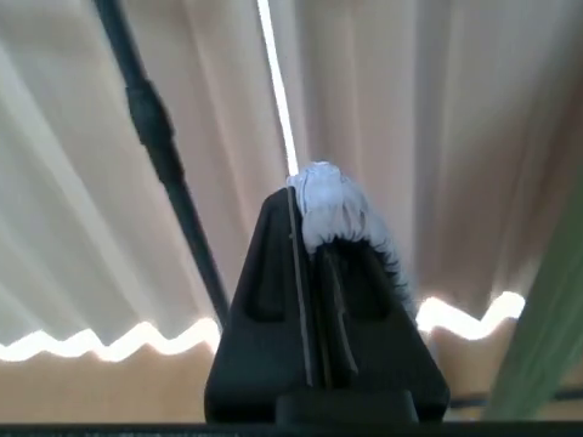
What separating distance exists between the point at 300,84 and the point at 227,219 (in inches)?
10.93

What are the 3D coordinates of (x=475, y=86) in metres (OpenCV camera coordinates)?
(0.251, -0.181, 0.554)

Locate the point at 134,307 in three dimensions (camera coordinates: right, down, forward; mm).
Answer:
(-354, 200, 875)

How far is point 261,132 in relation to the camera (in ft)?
1.92

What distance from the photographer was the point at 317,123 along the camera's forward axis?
0.58 metres

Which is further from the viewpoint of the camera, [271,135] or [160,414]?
[160,414]

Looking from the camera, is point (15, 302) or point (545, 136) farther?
point (15, 302)

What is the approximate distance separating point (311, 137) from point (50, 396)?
39.28 inches

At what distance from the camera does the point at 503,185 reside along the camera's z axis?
2.184 ft

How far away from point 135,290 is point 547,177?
0.80 metres

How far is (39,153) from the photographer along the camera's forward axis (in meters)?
0.61

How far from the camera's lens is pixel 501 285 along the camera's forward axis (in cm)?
84.0

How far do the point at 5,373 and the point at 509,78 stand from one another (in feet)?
4.56

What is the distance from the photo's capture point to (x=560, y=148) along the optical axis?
620 millimetres

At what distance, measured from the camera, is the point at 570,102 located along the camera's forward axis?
57.1cm

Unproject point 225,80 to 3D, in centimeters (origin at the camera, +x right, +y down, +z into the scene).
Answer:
(-9.1, -18.8, 53.5)

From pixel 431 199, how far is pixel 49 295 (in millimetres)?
820

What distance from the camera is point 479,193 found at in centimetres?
67.6

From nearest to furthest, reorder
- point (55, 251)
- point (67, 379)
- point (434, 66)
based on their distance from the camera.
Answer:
point (434, 66), point (55, 251), point (67, 379)

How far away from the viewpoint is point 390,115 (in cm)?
57.4

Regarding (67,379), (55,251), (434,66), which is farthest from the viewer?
(67,379)

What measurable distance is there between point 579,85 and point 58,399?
1.29 m
